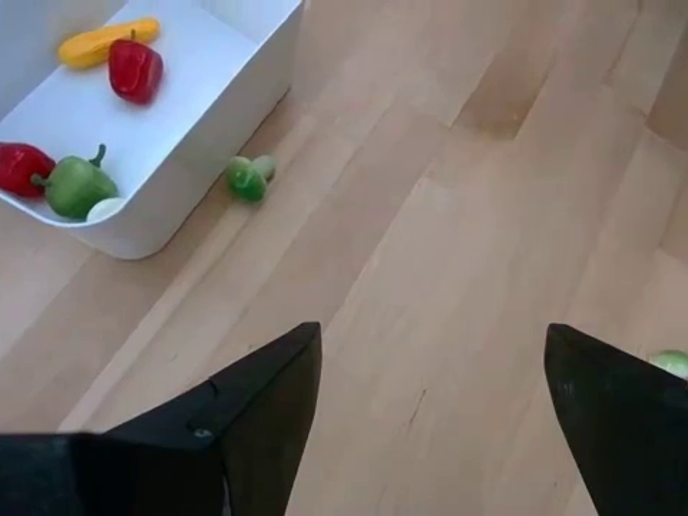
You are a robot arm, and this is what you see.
Would the gripper still be short of the white bin near <13, 98> after advancing 0.4 m in the direction it points? Return a boolean. false
Horizontal alignment with the white bin near <13, 98> requires moving which way, left or right? That's left.
Operator here: in the gripper camera, should I jog up or down to aim at the white bin near <13, 98>? Move the hand up.
